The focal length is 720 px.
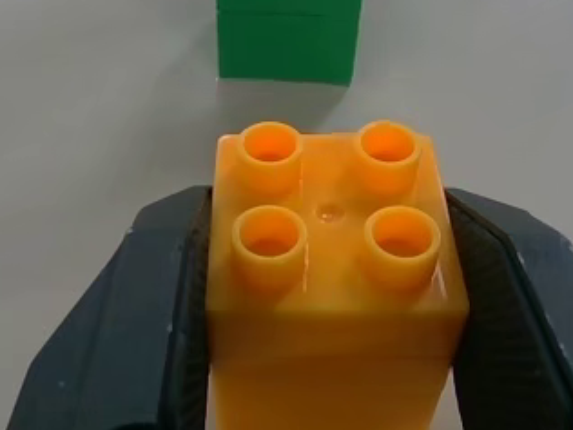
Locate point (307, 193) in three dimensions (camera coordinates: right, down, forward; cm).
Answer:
(0.3, -0.3, 9.4)

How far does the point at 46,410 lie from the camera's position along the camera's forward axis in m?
0.062

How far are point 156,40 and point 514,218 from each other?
12.5 cm

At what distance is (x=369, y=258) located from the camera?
82 mm

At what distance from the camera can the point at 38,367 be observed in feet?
0.211

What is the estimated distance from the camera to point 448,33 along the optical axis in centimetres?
18.7

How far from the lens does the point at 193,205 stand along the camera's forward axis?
90 mm

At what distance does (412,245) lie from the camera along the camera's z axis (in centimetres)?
8.6

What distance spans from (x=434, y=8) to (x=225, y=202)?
12.5 centimetres

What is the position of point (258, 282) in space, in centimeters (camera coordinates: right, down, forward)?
(-0.3, 0.7, 8.1)

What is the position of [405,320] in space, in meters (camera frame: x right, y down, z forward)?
(0.013, 0.012, 0.083)

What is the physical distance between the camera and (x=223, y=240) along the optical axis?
0.293ft

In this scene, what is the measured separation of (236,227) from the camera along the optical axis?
0.082 metres

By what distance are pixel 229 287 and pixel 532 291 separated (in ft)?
0.109

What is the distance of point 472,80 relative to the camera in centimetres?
17.6

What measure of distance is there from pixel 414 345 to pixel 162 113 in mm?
100
